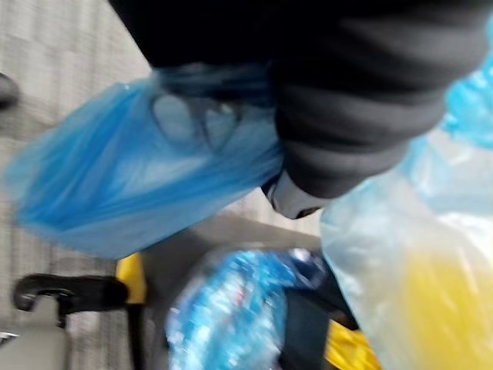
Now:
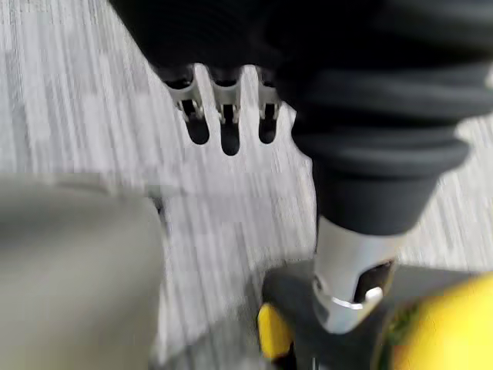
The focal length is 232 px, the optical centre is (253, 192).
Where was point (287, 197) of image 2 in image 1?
hidden
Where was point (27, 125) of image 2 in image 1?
out of view
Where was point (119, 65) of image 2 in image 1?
out of view
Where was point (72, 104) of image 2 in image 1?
out of view
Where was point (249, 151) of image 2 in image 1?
hidden
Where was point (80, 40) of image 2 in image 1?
out of view
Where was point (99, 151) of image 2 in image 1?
out of view
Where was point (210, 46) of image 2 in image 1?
on the gripper
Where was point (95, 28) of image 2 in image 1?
out of view
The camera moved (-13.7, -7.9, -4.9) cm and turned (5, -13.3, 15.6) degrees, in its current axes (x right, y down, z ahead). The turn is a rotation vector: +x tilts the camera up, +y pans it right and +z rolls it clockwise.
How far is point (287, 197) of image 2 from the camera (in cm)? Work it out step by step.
Match in image 1: hidden, so can't triangulate
Depth: about 64.3 cm
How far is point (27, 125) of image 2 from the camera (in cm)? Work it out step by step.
Match in image 1: out of view, so can't triangulate
Depth: about 46.2 cm
